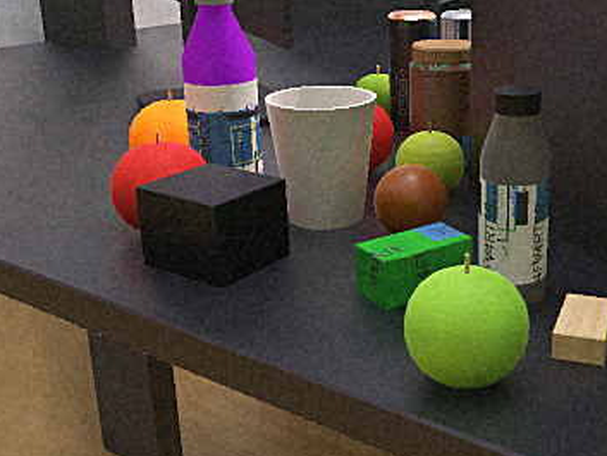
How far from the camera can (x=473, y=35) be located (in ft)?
2.253

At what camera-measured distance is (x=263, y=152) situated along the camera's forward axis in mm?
893

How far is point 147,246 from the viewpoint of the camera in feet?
2.040

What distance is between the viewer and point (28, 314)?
1.793m

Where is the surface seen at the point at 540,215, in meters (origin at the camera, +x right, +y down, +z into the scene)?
(0.148, -0.007, 0.510)

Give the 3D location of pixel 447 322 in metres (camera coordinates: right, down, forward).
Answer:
(0.072, 0.047, 0.415)

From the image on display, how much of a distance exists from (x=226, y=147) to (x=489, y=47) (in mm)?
229

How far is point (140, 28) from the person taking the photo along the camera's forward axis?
1.833 metres

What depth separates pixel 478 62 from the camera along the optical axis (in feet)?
2.255

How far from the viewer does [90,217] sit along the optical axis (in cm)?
73.2

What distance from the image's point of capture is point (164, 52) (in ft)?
5.004

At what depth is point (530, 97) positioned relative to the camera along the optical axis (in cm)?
48.7

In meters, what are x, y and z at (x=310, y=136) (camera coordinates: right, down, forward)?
(0.006, -0.069, 0.637)
